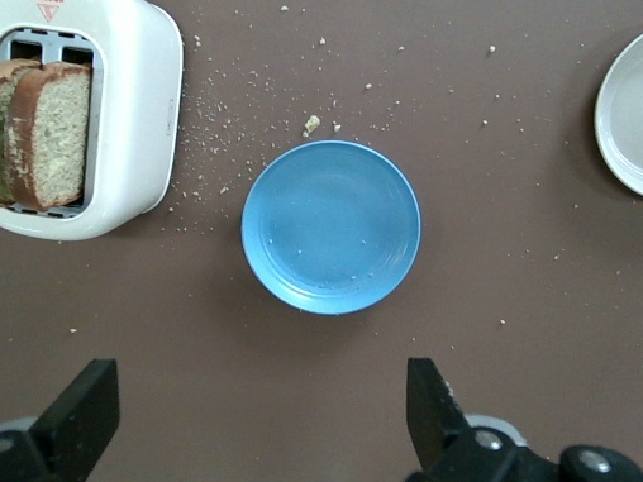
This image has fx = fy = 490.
The left/right displacement of the white toaster relative to the tool tip is 16.7 cm to the left.
With respect to the fingers, the blue plate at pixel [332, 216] is located on the right.
The TCP, moving up or down in the tool frame to center on the white toaster, needs to go 17.5 cm up.
